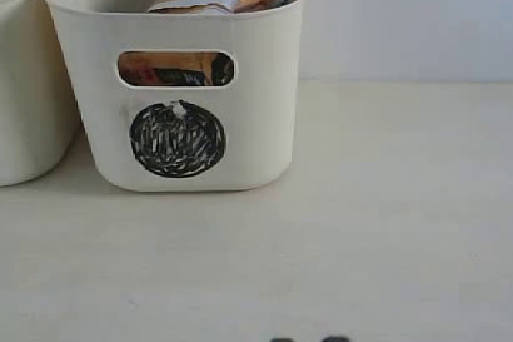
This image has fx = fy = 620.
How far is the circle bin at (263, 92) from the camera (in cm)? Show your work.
True span ≈ 15.6 cm
Opposite edges: (68, 66), (297, 66)
Span in pixels = 297 − 68 = 229 px
Distance = focal length × true span / span in pixels = 620 × 15.6 / 229 = 42.2 cm
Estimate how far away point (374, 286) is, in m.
0.401
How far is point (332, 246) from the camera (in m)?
0.436
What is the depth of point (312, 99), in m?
0.636
